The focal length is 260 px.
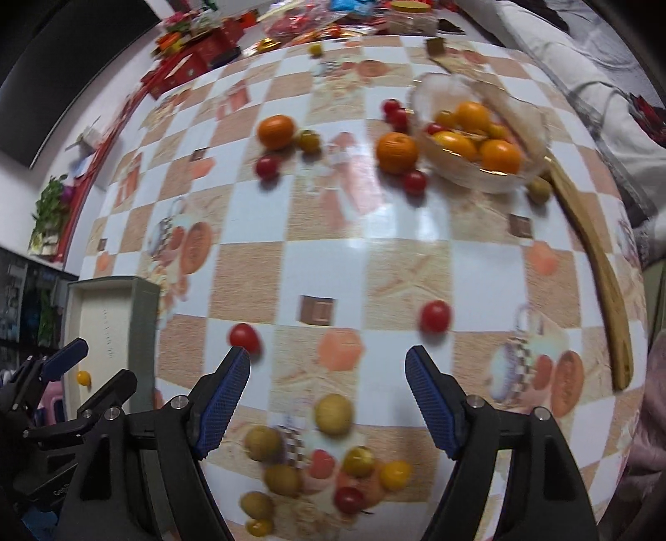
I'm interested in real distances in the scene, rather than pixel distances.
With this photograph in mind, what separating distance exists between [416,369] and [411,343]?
0.063 meters

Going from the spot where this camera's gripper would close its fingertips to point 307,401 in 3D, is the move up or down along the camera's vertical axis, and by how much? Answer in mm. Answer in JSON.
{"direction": "down", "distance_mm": 45}

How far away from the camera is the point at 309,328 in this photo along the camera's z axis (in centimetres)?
17.8

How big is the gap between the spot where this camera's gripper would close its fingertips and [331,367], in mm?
44

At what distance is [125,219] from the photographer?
269 mm

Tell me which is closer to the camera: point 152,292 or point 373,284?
point 373,284

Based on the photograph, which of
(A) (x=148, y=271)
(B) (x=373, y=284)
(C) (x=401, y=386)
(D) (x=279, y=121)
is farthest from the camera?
(A) (x=148, y=271)

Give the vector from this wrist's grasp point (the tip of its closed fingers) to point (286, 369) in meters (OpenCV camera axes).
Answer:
(-0.030, 0.024, 0.045)

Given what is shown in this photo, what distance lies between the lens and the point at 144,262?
236 mm

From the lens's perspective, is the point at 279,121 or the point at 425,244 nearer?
the point at 425,244

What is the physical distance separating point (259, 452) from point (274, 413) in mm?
33

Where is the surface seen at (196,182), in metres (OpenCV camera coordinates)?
(-0.145, -0.113, 0.244)

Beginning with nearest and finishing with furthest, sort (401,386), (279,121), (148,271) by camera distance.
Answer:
(401,386) < (279,121) < (148,271)

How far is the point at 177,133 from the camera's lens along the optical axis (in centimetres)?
29.1

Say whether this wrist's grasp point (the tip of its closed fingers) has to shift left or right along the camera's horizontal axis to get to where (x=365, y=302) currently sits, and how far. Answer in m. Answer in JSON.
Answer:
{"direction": "right", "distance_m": 0.025}

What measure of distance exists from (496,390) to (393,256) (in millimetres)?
122

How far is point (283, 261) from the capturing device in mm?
194

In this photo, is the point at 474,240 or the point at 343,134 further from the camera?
the point at 343,134

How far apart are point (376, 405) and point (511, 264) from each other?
14.2 centimetres

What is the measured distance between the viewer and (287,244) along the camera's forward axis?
0.197 m

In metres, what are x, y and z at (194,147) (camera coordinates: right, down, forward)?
(-0.172, -0.176, 0.266)

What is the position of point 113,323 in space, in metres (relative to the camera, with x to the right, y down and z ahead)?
(-0.252, 0.047, 0.222)

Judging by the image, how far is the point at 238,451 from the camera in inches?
6.52

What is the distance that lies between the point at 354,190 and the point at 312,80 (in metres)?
0.194

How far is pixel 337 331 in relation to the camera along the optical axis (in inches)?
6.80

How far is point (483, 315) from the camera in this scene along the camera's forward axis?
0.152 meters

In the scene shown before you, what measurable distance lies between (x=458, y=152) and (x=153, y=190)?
345 millimetres
